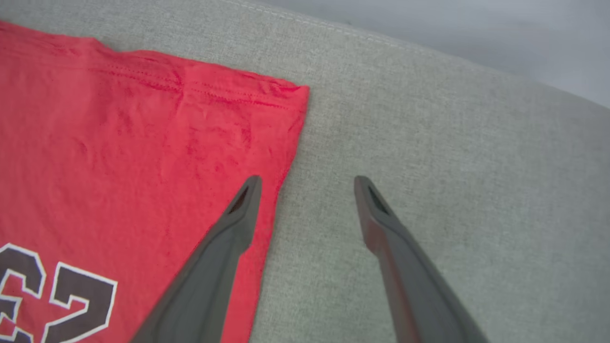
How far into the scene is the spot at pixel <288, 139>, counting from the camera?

I'd say 0.163 metres.

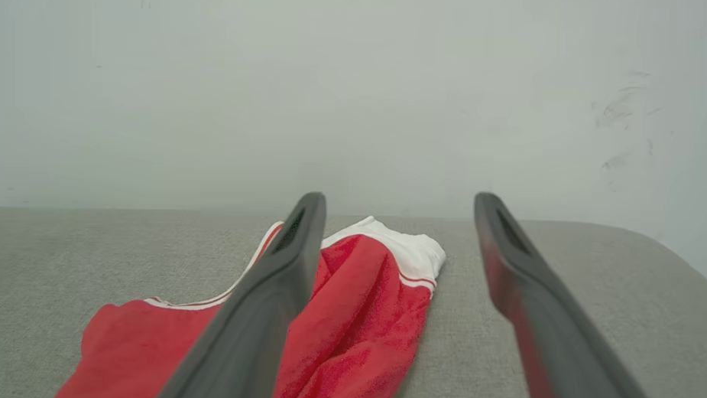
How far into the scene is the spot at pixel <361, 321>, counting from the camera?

I'd say 0.278 metres.

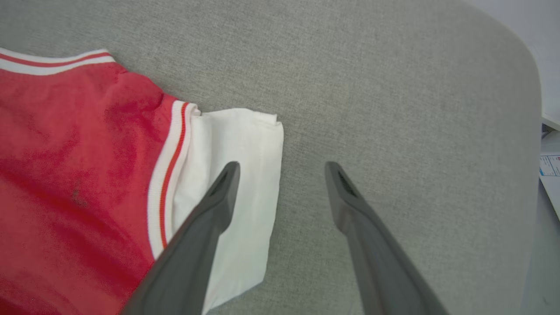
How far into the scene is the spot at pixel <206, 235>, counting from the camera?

I'd say 0.070 metres.

